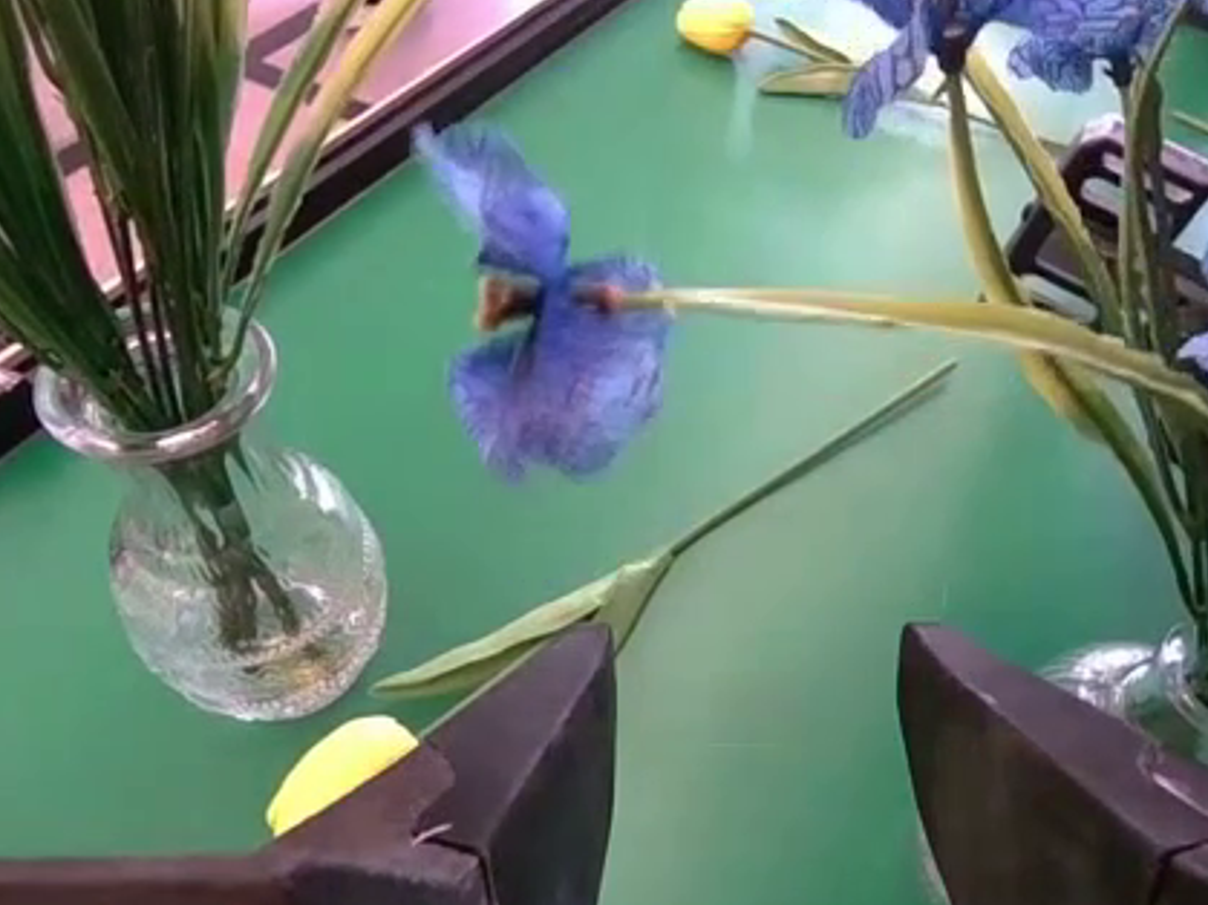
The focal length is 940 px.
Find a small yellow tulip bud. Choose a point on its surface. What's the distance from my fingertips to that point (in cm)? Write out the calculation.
Where the fingertips would meet: at (758, 672), depth ≈ 11.0 cm
Small yellow tulip bud: at (710, 33), depth ≈ 56.8 cm
Ahead = object depth − fingertip depth = 56.8 − 11.0 = 45.8 cm
Right of the fingertips ≈ 1.4 cm
Down from the fingertips ≈ -31.0 cm
Straight-line distance = √(ahead² + right² + down²) = √(45.8² + 1.4² + (-31.0)²) = 55.3 cm
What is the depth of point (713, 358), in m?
0.42
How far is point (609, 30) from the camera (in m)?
0.59
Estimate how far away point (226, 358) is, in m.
0.21
